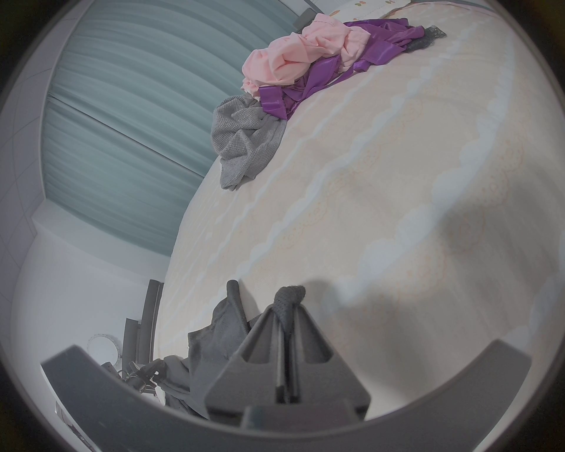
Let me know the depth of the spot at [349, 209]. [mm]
94

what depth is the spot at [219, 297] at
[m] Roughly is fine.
0.17

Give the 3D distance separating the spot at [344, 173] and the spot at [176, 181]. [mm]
1791

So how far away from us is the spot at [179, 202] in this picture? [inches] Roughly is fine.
62

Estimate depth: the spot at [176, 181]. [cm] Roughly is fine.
139

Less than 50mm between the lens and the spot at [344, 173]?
No

